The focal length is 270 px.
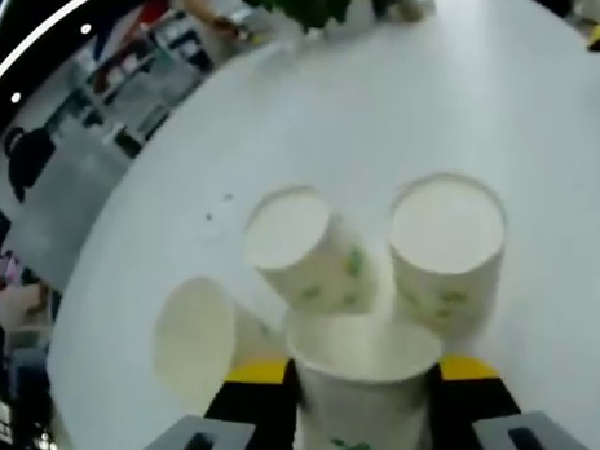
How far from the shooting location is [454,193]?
0.111m

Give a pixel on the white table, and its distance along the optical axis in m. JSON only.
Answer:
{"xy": [532, 117], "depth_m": 0.202}

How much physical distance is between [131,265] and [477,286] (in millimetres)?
454

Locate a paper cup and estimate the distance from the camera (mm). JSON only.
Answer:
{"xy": [361, 407], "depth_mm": 74}

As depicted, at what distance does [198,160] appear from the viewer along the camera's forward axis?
46.0cm

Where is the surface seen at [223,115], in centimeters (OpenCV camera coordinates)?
(-17.3, -23.3, 54.7)

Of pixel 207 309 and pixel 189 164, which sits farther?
pixel 189 164

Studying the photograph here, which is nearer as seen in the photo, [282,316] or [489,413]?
[489,413]

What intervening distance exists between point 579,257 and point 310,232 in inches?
7.49

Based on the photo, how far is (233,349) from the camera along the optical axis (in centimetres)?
11.7

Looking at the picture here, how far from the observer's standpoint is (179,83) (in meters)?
2.249

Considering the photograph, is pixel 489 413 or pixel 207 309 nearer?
pixel 489 413

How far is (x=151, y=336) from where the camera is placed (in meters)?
0.269

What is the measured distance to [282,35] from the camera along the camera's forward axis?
2.303 ft

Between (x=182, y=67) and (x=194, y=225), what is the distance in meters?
2.728

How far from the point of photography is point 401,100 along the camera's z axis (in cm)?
30.5

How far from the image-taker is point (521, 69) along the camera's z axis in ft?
0.829

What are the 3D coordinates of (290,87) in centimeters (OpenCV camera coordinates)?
(-2.8, -25.9, 47.7)

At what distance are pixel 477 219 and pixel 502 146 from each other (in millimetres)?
170
